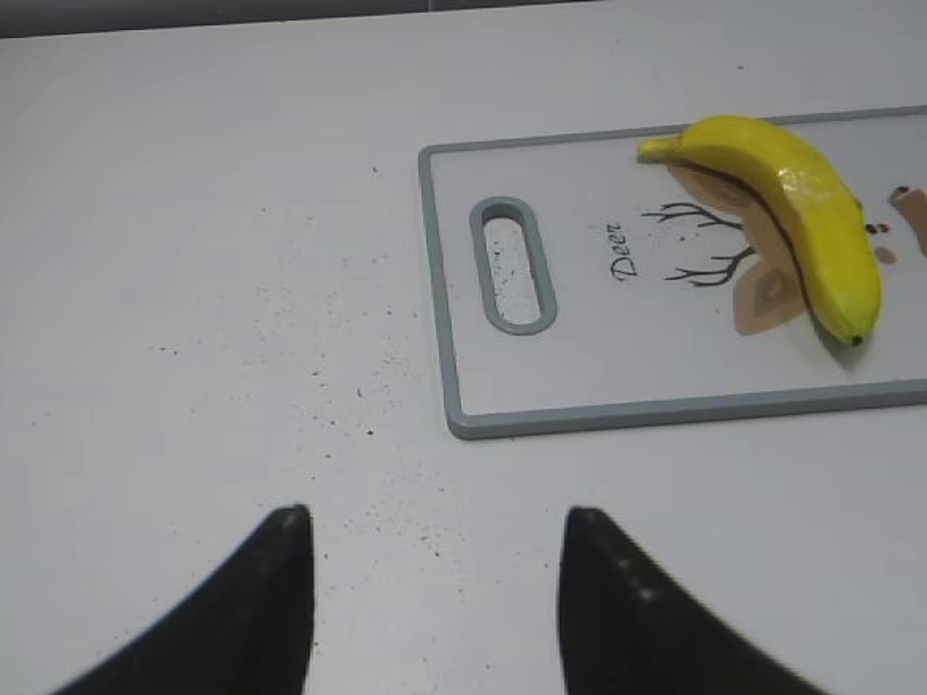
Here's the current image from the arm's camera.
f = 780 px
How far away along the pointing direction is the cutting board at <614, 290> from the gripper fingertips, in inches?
12.7 inches
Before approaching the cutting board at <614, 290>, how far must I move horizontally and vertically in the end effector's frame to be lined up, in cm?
10.3 centimeters to the right, 4.4 centimeters down
